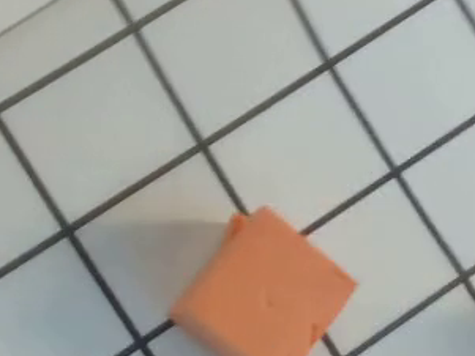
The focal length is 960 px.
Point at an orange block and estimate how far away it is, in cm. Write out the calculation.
Location: (270, 293)
Endpoints: (211, 259), (317, 338)
Size in the image = sqrt((317 - 211)**2 + (338 - 259)**2) = 132 px
Real size ~ 4.0 cm
Depth = focal length * real size / size in the image = 960 * 4.0 / 132 = 29.1 cm
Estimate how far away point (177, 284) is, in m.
0.318
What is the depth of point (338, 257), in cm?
32.8
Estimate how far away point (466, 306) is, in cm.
33.3
